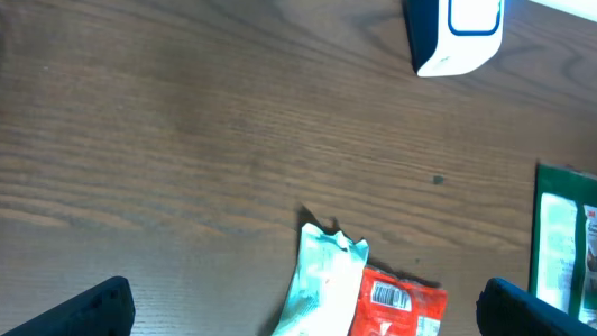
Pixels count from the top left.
Operator: Estimate the camera's range to pixel (24,169).
[A] 30.7 centimeters
[B] 9.6 centimeters
[C] 17.2 centimeters
[D] 54.9 centimeters
Robot: [A]
Operator: Distance of pixel (497,30) from camera < 20 centimeters?
[A] Yes
[B] No
Robot: [B]
Operator: distance from camera to pixel (302,76)?
[A] 18.6 centimeters
[B] 39.5 centimeters
Robot: [B]
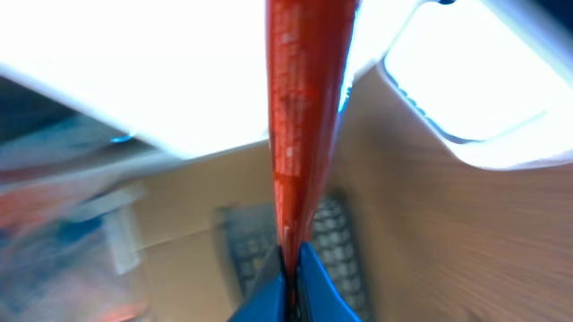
Operator: Estimate the camera's range to pixel (477,278).
[A] 30.0 centimeters
[B] 54.3 centimeters
Robot: [A]
Operator: Distance of pixel (38,229) from camera < 120 centimeters?
[A] Yes
[B] No
Robot: [A]
Operator: distance from camera to pixel (518,246)?
[A] 36.2 centimeters
[B] 24.4 centimeters
Robot: [B]
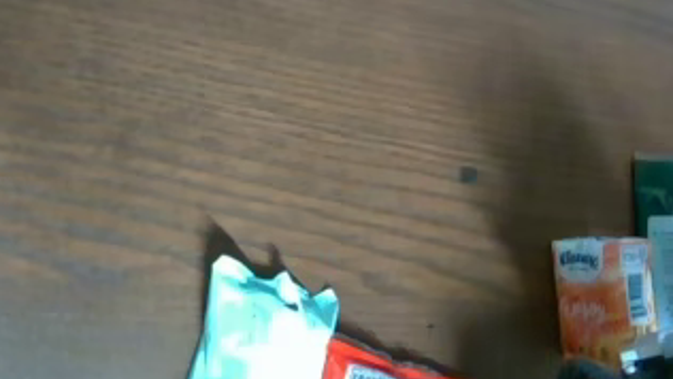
Operator: Estimate the camera's range to pixel (192,235).
[A] 36.7 centimeters
[B] 59.3 centimeters
Robot: [A]
Operator: Distance of pixel (60,35) from camera < 60 centimeters?
[A] Yes
[B] No
Robot: [A]
Operator: distance from camera to pixel (124,199)?
[A] 64.4 centimeters
[B] 35.0 centimeters
Robot: [B]
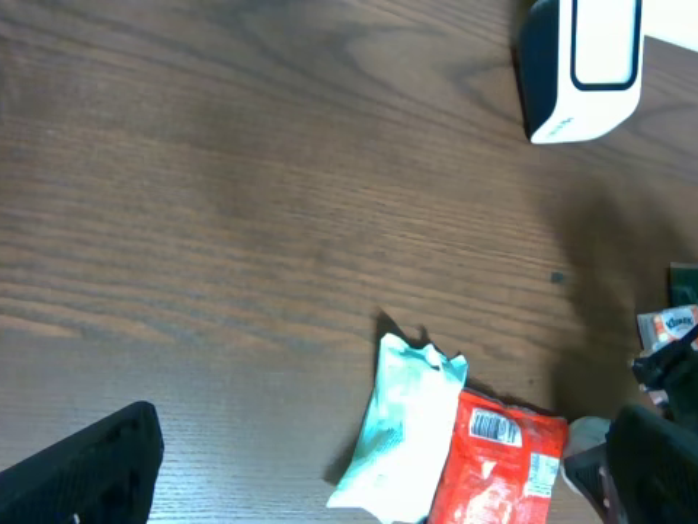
Operator: Estimate the camera's range to pixel (125,38).
[A] 35.5 centimeters
[B] 50.4 centimeters
Robot: [A]
Operator: Distance of pixel (639,146) from camera < 20 centimeters?
[A] Yes
[B] No
Robot: [B]
Operator: distance from camera to pixel (250,37)?
[A] 70.4 centimeters
[B] 37.9 centimeters
Robot: [B]
